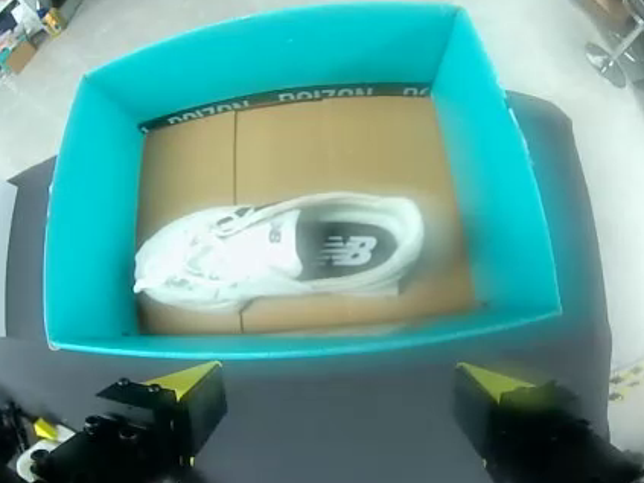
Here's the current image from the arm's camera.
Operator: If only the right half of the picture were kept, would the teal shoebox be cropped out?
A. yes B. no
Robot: A.
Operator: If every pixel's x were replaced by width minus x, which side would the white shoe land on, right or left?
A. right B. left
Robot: A.
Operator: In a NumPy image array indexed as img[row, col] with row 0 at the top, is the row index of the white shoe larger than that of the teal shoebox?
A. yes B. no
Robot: A.
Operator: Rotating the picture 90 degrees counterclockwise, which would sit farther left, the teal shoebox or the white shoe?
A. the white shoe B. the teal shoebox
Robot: B.
